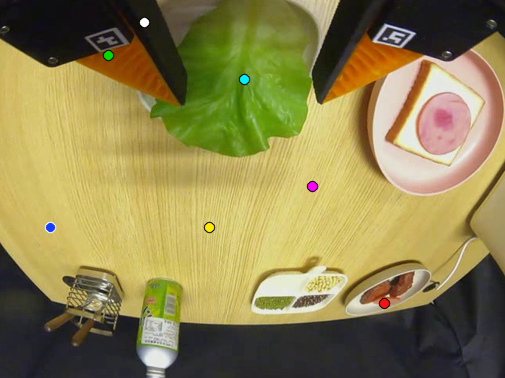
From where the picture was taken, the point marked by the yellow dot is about 291 mm away.
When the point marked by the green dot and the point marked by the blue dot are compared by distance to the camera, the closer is the point marked by the green dot.
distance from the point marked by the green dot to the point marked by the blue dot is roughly 305 mm
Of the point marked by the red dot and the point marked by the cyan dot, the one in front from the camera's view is the point marked by the cyan dot.
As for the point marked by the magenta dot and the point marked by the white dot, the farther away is the point marked by the magenta dot.
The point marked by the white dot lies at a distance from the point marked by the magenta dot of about 240 mm.
